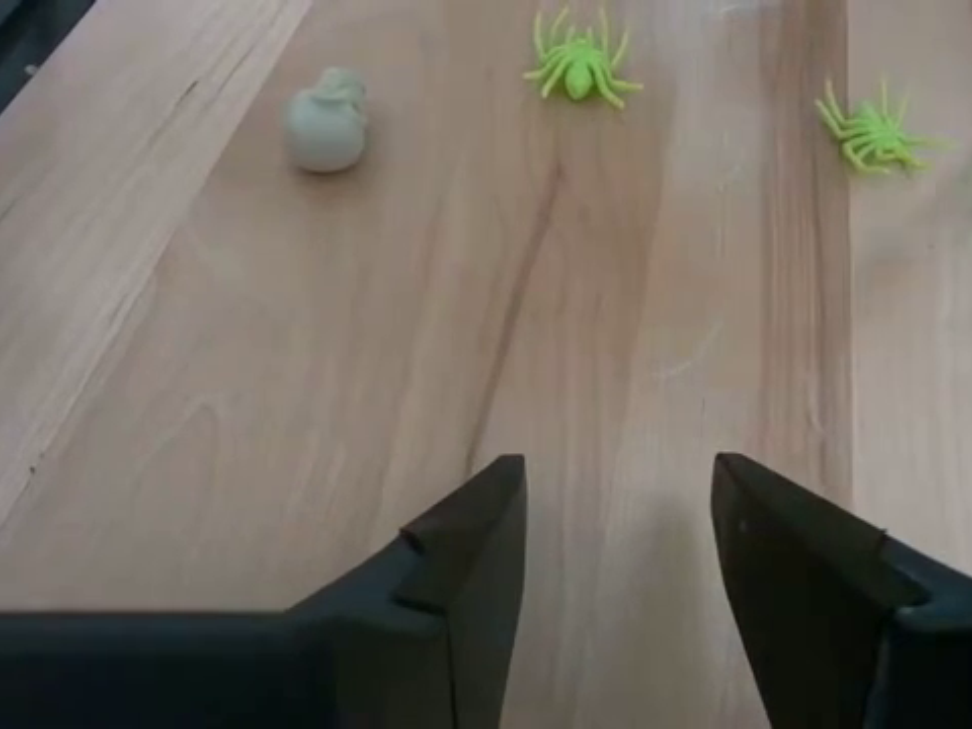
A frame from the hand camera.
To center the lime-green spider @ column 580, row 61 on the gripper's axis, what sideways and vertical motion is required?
Left by 0.3cm, then up by 7.0cm.

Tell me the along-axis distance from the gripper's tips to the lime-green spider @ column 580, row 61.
8.4cm.

